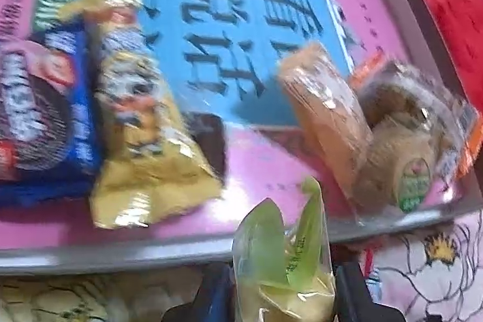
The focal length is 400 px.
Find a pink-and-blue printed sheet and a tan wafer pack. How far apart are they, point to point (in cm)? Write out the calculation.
Pink-and-blue printed sheet: at (231, 17), depth: about 20.4 cm
Tan wafer pack: at (326, 108), depth: about 18.0 cm
Gap in the image plane: about 7.2 cm
Depth gap = 20.4 - 18.0 = 2.4 cm
Straight-line distance = sqrt(gap in the image plane^2 + depth gap^2) = sqrt(7.2^2 + 2.4^2) = 7.6 cm
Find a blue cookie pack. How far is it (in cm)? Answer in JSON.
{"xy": [22, 121], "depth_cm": 11.4}
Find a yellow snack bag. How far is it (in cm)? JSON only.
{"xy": [146, 128], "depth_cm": 12.0}
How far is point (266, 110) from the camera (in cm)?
19.3
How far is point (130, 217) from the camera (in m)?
0.11
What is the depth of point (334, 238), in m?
0.15
